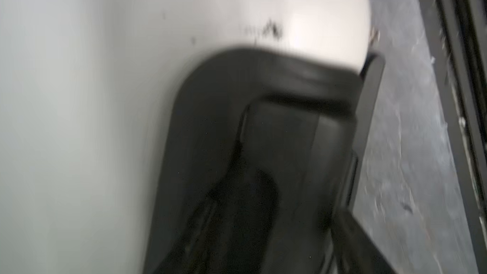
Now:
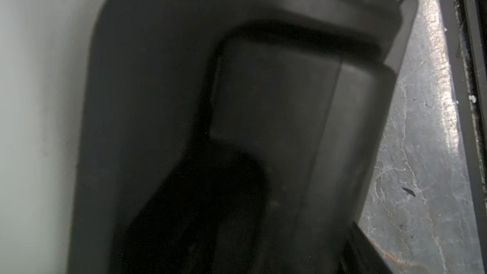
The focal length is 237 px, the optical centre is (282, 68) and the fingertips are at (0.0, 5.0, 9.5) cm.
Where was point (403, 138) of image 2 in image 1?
[399, 158]
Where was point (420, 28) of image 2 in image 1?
[410, 60]
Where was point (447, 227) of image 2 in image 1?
[444, 243]
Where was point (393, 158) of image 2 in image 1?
[391, 176]
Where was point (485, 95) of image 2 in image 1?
[473, 118]
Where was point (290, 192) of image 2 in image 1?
[290, 195]
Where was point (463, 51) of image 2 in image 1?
[451, 79]
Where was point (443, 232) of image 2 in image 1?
[440, 248]
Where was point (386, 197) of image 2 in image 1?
[385, 213]
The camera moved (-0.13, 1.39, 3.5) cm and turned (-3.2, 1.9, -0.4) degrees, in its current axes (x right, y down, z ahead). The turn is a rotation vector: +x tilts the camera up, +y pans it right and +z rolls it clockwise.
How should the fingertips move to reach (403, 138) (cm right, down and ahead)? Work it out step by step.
Match in image 1: (399, 158)
Lens distortion: small
Corrected for the turn = (399, 158) rotated by (3.2, -1.9, 0.4) degrees = (387, 143)
Shift in x = 387 - 403 = -16 px
Pixels from centre = 387 - 282 = 105 px
Depth = (focal length × move right - pixels from centre × move ahead) / shift = (237 × (-0.13) - 105 × 3.5) / (-16) = (-30.81 - 367.5) / (-16) = -398.31 / (-16) = 24.9 cm
Right of the camera ≈ 12.7 cm
Down from the camera ≈ 6.9 cm
Offset = (right, down, depth) - fingertips = (12.7, 6.9, 24.9) - (0.0, 5.0, 9.5) = (12.7, 1.9, 15.4) cm
Between the fingers? no
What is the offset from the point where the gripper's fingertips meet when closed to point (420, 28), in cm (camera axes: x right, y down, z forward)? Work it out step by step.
Match in image 1: (410, 60)
Lens distortion: small, but non-square pixels can throw off triangulation
Estimated depth ≈ 23.0 cm
Right of the camera ≈ 13.5 cm
Down from the camera ≈ -3.6 cm
Offset = (right, down, depth) - fingertips = (13.5, -3.6, 23.0) - (0.0, 5.0, 9.5) = (13.5, -8.6, 13.5) cm
Between the fingers? no
